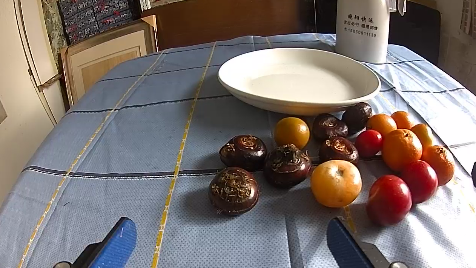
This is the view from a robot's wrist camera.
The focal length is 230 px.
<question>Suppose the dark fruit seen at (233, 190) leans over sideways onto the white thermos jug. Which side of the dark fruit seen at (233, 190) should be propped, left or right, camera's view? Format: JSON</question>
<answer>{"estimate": "right"}</answer>
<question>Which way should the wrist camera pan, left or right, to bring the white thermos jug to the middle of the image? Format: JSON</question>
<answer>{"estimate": "right"}</answer>
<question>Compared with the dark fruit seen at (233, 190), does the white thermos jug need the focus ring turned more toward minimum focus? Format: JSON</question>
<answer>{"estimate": "no"}</answer>
